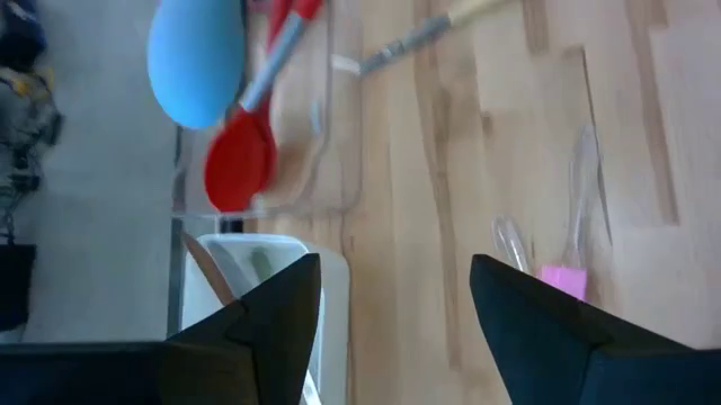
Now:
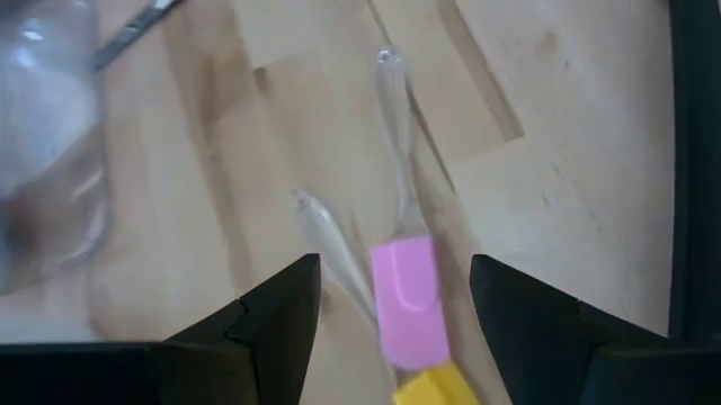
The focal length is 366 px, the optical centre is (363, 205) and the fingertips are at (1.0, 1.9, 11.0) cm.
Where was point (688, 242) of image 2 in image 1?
out of view
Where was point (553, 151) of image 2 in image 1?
[699, 243]
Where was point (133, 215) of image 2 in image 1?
[377, 195]
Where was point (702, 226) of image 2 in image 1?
out of view
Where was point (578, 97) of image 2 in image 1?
out of view
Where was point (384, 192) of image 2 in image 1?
[560, 232]
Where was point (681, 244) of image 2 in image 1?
out of view
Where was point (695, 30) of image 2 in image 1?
out of view
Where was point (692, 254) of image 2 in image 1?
out of view
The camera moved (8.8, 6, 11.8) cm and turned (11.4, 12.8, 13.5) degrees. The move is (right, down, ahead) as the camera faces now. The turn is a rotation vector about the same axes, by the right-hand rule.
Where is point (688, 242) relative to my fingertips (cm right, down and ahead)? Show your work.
In image 1: out of view, so can't triangulate
Estimated depth ≈ 14.0 cm
Right of the camera ≈ 12.6 cm
Down from the camera ≈ 1.4 cm
From the fingertips = (right, down, depth) - fingertips = (12.6, 1.4, 14.0) - (1.0, 1.9, 11.0) = (11.6, -0.5, 3.0) cm
Is that point where the fingertips would close? no
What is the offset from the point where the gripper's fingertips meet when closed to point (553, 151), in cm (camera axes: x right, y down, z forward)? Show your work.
In image 1: (699, 243)
Lens distortion: small
With the camera's turn undone = (699, 243) rotated by (-11.4, -12.8, -13.5) degrees = (584, 245)
Parallax in y = 245 - 151 = 94 px
Pixels from centre = 245 - 205 = 40 px
Depth = (focal length · move down - pixels from centre · move ahead) / parallax = (366 · 6 - 40 · 11.8) / 94 = (2196 - 472) / 94 = 1724 / 94 = 18.3 cm
Right of the camera = (x - centre x) · depth / focal length = (553 - 363) · 18.3 / 366 = 9.5 cm
Down from the camera = (y - centre y) · depth / focal length = (151 - 205) · 18.3 / 366 = -2.7 cm
From the fingertips = (right, down, depth) - fingertips = (9.5, -2.7, 18.3) - (1.0, 1.9, 11.0) = (8.5, -4.6, 7.3) cm
Is that point where the fingertips would close? no
